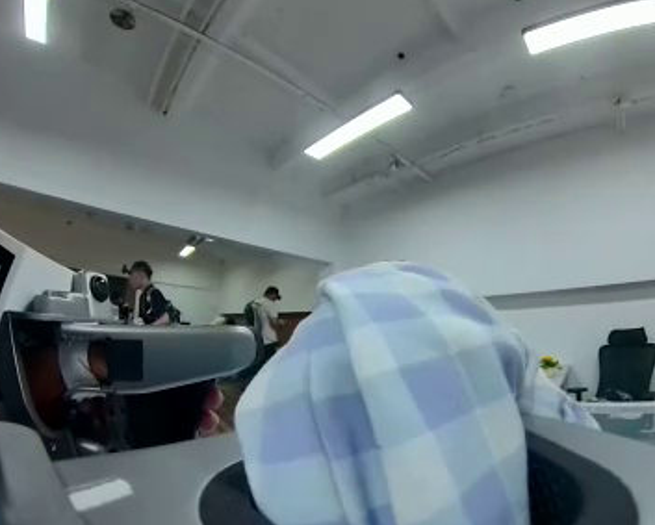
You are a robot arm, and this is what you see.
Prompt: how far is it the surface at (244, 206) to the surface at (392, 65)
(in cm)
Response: Roughly 232 cm.

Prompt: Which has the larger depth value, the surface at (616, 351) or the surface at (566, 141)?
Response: The surface at (566, 141).

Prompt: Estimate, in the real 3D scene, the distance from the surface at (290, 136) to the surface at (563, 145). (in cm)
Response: Roughly 313 cm.

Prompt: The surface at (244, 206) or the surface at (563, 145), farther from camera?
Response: The surface at (244, 206).

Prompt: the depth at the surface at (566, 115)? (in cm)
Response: Roughly 174 cm.

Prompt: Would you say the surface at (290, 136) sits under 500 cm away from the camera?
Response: Yes.

